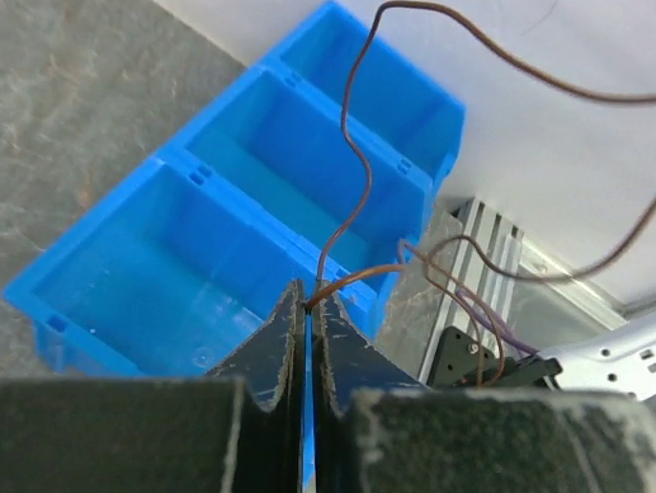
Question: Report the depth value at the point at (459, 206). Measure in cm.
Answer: roughly 71.0 centimeters

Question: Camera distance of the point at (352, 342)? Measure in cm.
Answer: roughly 9.8 centimeters

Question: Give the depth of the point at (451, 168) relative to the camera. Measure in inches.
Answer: roughly 24.0 inches

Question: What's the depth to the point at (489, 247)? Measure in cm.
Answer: roughly 66.2 centimeters

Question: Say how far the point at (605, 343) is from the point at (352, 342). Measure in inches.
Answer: roughly 14.2 inches

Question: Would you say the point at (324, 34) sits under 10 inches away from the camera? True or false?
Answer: false

